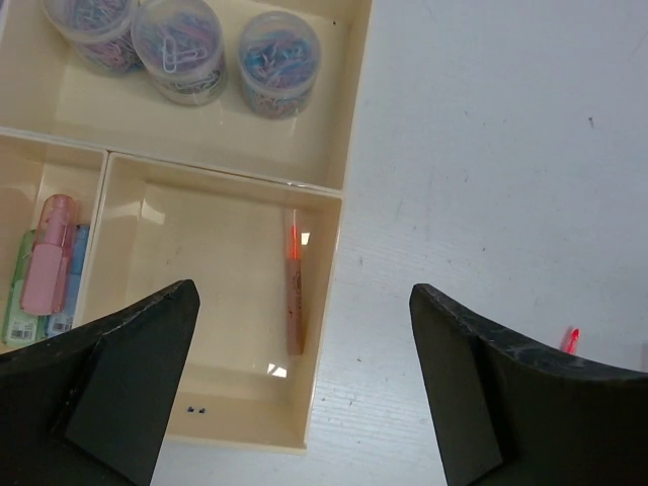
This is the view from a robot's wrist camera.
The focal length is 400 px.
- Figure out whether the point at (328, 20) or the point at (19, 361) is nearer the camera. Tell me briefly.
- It looks like the point at (19, 361) is nearer.
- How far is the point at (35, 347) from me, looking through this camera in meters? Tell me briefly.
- It's 0.086 m away.
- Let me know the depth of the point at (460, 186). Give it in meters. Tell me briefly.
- 0.349 m.
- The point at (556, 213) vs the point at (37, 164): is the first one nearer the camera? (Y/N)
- N
